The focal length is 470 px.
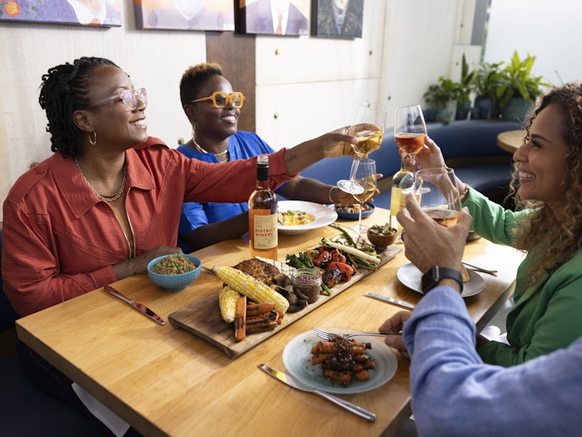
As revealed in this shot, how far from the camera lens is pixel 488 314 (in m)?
1.63

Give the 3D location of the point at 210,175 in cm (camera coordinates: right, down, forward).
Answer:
(-41, -22, 238)

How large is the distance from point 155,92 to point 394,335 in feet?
7.76

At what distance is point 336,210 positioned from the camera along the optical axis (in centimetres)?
258

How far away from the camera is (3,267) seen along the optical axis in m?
1.76

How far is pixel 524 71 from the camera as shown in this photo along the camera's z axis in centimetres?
566

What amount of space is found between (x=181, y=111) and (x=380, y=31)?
2.67 m

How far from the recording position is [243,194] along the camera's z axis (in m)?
2.35

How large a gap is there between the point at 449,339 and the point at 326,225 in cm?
135

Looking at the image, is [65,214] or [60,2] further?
[60,2]

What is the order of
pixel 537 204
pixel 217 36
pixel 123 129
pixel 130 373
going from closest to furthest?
pixel 130 373
pixel 537 204
pixel 123 129
pixel 217 36

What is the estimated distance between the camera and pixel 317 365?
1.28 metres

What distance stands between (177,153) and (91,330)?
3.72ft

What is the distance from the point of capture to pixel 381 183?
494cm

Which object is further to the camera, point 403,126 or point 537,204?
point 403,126

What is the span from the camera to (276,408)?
3.67 ft

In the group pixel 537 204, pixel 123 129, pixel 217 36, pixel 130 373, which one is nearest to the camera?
pixel 130 373

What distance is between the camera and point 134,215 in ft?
6.91

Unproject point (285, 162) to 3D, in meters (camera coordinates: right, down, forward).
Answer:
(-0.03, -0.27, 2.25)

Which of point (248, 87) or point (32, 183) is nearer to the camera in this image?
point (32, 183)

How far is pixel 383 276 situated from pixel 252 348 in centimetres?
70

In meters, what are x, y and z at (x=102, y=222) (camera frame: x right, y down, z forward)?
(-0.79, 0.02, 1.98)

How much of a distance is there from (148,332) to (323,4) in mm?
3508
